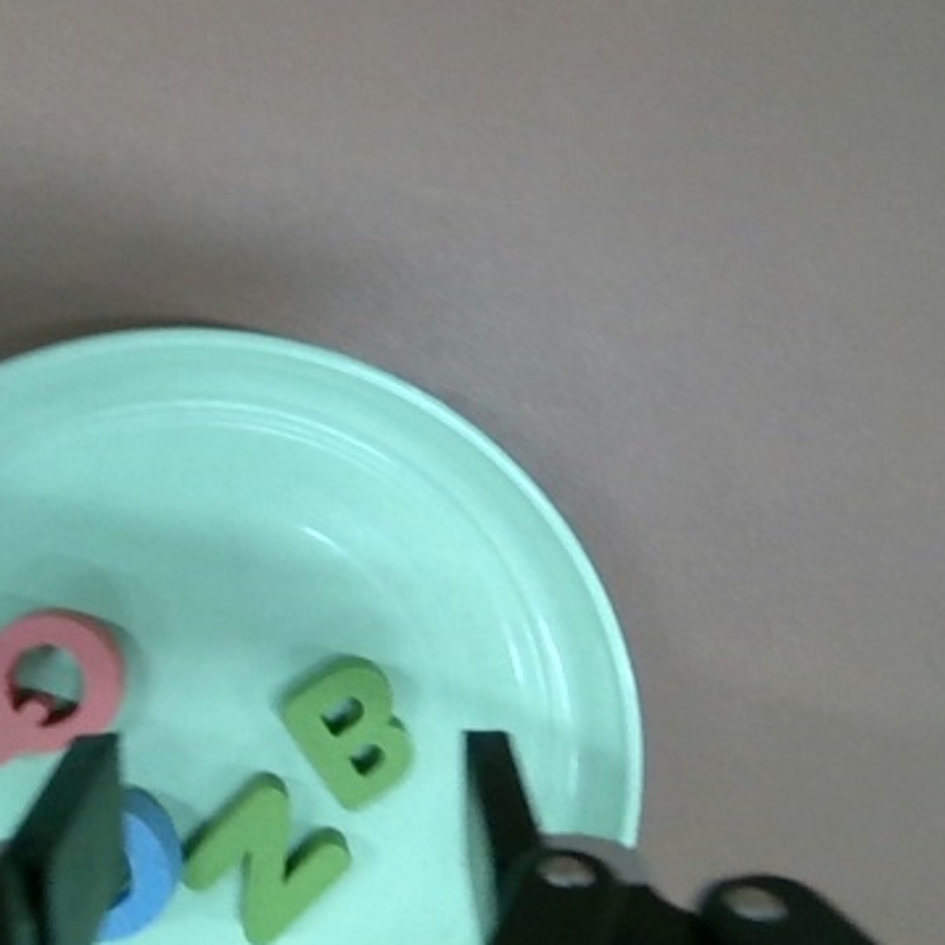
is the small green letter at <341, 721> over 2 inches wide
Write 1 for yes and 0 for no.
0

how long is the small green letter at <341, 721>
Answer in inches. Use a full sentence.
The maximum extent of the small green letter at <341, 721> is roughly 1.2 inches.

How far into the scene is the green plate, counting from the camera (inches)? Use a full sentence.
The z-distance from the camera to the green plate is 9.0 inches.

